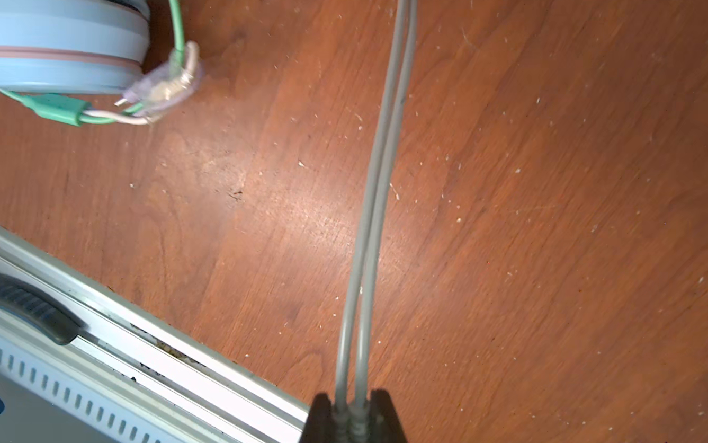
**Question:** What's the as-the-crow-flies distance from the surface at (x=315, y=11) to the surface at (x=548, y=369)?
**Answer:** 254 millimetres

**Question:** What distance separates the surface at (x=548, y=369) from the camera?
**Answer:** 240 millimetres

**Question:** depth from camera for the surface at (x=315, y=11)
**Answer:** 194 millimetres

